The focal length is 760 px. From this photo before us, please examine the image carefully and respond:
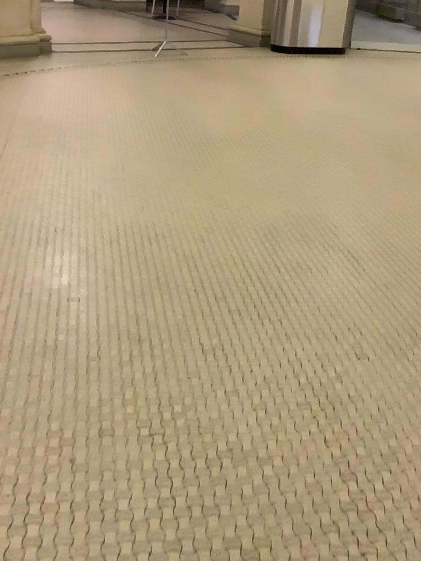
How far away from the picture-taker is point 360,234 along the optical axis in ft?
13.5

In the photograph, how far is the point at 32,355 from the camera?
2.74 m

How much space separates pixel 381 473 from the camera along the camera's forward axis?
2316mm

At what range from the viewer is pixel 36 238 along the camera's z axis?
3.71m

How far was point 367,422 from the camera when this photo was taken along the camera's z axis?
2543mm

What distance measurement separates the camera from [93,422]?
2417 mm

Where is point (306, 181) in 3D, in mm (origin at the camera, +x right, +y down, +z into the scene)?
(625, -642, 4863)

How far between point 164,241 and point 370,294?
41.8 inches

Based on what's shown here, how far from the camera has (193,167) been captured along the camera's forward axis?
493 cm

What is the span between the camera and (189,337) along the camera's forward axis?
2.97 metres

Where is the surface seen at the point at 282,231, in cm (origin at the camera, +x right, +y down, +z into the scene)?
(39, -27, 408)

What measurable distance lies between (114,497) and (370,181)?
338cm

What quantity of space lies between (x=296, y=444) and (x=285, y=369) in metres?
0.44

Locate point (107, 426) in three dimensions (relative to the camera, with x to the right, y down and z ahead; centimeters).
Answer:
(-32, 46, 241)

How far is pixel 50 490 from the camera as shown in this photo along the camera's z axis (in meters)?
2.12
